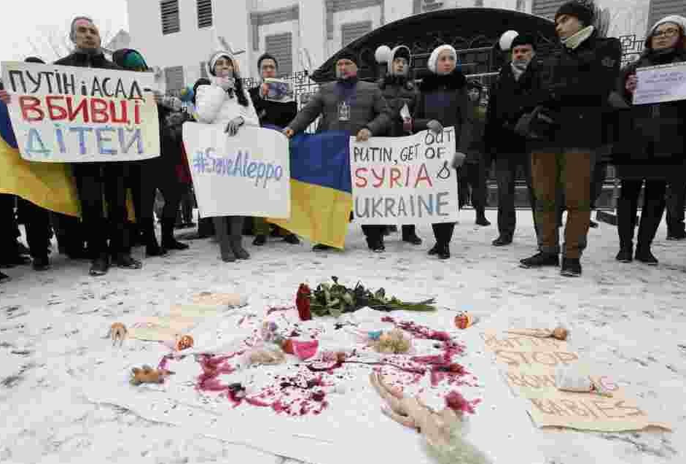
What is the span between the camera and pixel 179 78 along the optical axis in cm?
1719

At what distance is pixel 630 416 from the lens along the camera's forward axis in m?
1.33

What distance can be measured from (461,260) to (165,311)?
8.20 feet

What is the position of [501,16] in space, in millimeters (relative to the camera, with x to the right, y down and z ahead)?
(3702, -5047, 9313)

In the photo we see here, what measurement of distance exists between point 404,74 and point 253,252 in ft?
8.53

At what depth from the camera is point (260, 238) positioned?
4.48m

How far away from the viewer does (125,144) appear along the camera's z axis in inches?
132

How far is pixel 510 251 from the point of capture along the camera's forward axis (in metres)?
3.97

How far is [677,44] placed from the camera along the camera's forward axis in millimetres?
3122

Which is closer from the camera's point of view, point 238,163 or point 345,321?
point 345,321

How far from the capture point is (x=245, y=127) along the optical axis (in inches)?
143

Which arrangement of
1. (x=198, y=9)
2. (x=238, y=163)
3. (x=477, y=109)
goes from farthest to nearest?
(x=198, y=9)
(x=477, y=109)
(x=238, y=163)

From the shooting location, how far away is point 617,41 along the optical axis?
8.77ft

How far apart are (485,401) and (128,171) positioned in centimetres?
347

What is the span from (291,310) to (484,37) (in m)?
9.98

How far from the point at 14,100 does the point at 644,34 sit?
46.7 ft

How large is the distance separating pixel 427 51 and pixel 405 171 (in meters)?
7.83

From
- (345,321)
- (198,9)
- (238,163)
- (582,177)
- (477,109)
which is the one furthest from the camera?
(198,9)

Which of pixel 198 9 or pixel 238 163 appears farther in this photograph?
pixel 198 9

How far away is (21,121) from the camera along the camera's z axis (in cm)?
291

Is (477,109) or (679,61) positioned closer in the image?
(679,61)

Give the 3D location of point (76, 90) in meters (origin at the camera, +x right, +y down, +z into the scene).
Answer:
(-2.16, -1.15, 3.14)

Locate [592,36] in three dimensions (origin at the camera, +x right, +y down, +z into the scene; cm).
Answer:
(174, -136, 279)
